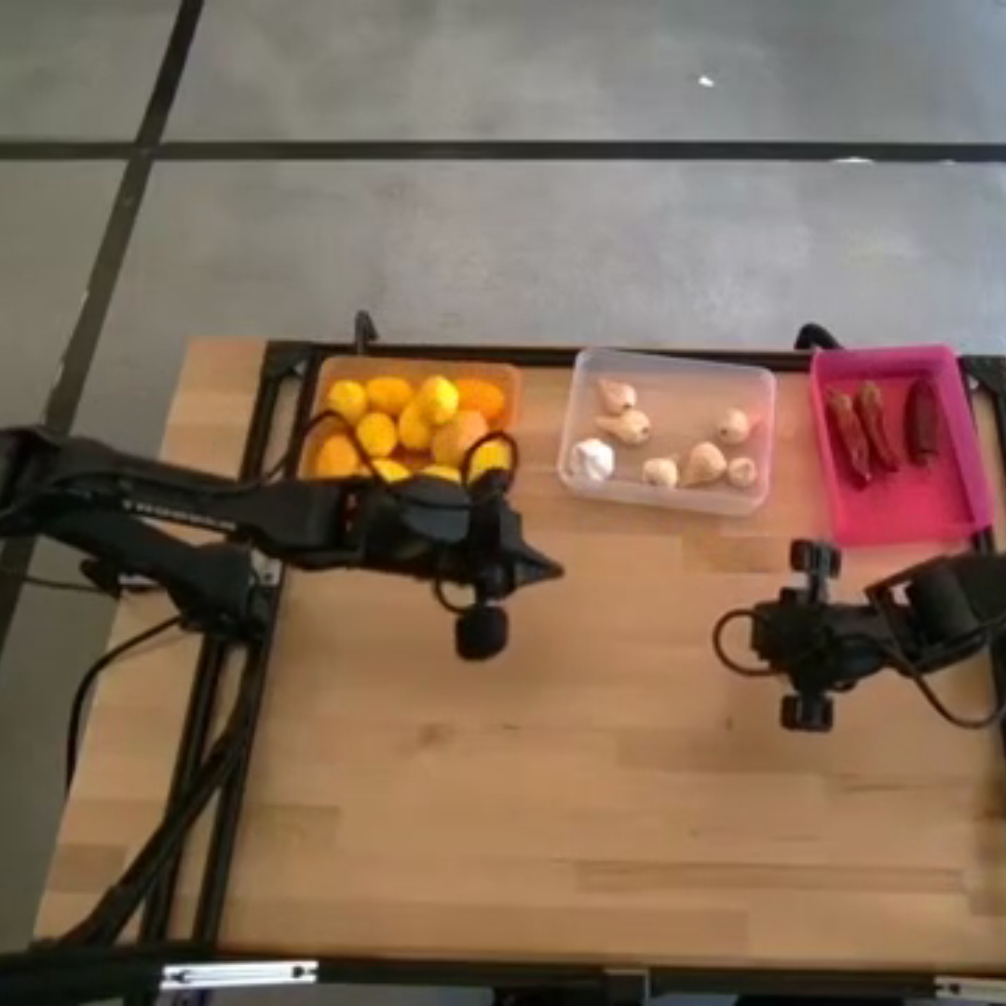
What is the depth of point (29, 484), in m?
0.722
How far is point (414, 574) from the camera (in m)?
0.822
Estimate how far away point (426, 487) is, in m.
0.747
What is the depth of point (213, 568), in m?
0.906
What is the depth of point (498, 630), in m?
0.820
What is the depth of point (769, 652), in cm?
79.3
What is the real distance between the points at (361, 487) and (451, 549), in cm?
9.8
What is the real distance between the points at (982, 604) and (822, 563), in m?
0.185
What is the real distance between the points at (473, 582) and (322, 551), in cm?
14.8
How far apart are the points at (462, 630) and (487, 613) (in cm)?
4.3
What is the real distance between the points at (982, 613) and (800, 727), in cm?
21.2
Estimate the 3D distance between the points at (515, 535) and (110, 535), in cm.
36.5
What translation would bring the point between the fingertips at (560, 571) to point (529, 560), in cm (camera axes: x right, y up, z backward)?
-2.9, 1.3, 2.2
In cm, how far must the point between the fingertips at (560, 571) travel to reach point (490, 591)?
8.6
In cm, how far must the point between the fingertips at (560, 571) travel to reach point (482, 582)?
9.5
